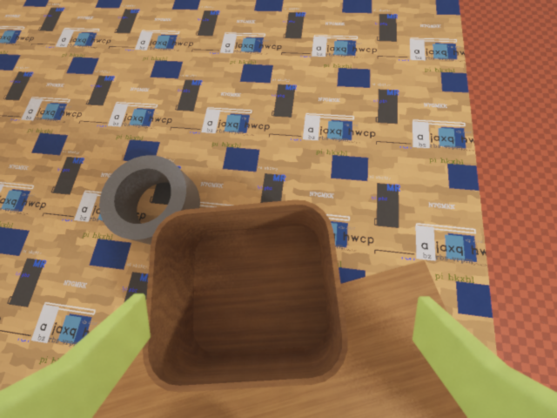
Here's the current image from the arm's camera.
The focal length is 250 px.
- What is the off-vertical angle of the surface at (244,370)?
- 0 degrees
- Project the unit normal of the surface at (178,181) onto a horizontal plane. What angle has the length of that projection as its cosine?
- 90 degrees
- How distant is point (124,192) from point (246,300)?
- 0.222 m
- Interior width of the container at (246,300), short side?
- 0.149 m
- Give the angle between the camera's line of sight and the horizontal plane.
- 73 degrees
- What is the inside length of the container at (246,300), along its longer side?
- 0.169 m
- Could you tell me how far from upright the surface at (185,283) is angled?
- 0 degrees
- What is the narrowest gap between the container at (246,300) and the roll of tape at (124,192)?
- 0.022 m
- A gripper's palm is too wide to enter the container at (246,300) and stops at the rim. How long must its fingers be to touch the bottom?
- 0.099 m
